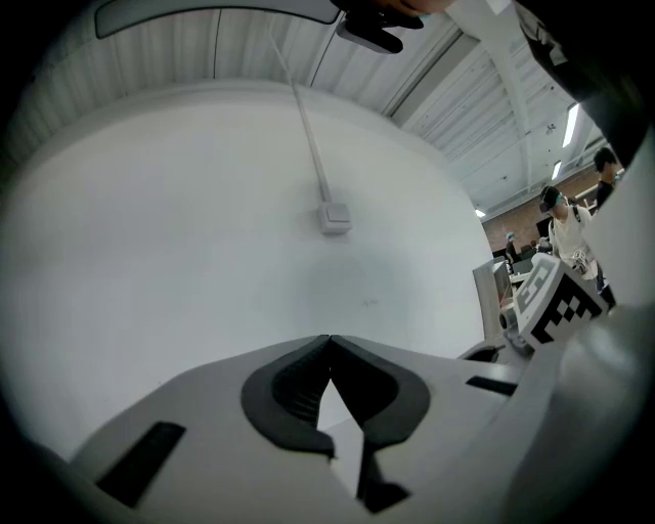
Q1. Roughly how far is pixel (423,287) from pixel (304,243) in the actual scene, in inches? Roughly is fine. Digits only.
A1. 19

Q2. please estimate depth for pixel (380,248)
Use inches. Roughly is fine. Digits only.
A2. 20

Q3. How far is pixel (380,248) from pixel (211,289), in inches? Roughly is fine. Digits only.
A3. 20

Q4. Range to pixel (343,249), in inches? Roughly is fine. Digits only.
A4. 18

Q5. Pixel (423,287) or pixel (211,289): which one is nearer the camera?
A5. pixel (211,289)

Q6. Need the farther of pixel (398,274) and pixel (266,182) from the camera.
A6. pixel (398,274)

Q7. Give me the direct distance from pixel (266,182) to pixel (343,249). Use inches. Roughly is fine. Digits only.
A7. 12

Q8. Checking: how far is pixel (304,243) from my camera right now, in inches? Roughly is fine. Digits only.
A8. 16

